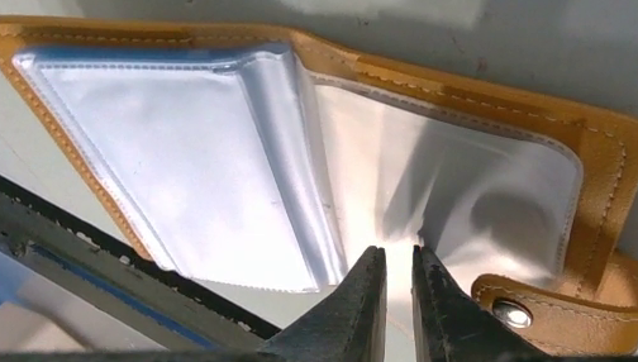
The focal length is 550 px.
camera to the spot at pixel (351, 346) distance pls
Around 8.0 cm
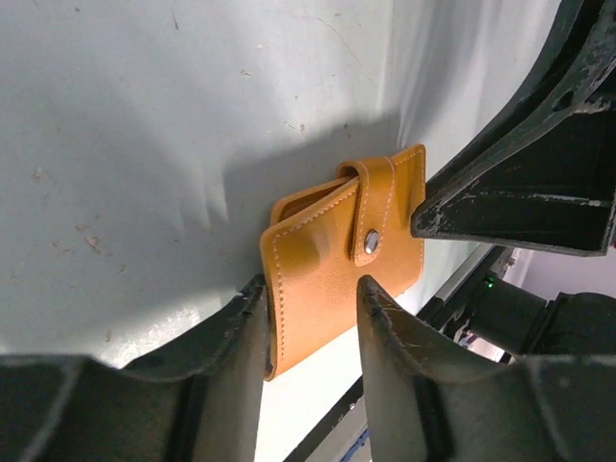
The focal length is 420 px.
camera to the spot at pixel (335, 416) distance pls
Around 27.3 cm
